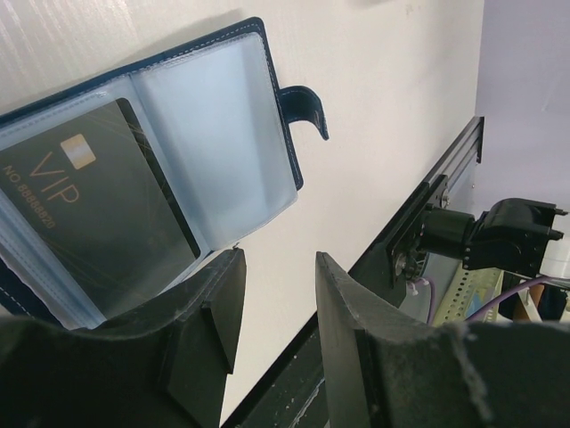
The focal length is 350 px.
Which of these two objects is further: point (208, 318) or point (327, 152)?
point (327, 152)

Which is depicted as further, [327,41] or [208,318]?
[327,41]

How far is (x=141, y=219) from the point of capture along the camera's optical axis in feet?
0.500

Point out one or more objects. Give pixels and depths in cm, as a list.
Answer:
- black VIP card (98, 205): 13.7 cm

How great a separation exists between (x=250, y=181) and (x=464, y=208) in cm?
62.0

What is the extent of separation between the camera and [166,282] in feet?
0.556

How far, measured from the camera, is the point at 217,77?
0.156 m

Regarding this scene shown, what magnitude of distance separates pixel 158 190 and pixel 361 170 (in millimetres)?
210

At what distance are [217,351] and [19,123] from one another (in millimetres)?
100

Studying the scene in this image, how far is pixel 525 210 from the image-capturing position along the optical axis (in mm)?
397

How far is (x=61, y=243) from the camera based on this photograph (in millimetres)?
129

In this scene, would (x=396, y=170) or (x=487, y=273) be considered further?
(x=487, y=273)

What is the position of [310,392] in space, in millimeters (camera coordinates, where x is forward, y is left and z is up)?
(333, -21, -168)

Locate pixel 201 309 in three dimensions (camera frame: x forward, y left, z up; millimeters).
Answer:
(85, 21, -23)

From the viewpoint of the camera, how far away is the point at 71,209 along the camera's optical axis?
12.9 centimetres

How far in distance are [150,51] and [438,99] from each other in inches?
15.66

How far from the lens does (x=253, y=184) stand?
0.613 ft

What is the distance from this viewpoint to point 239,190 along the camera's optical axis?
183 millimetres
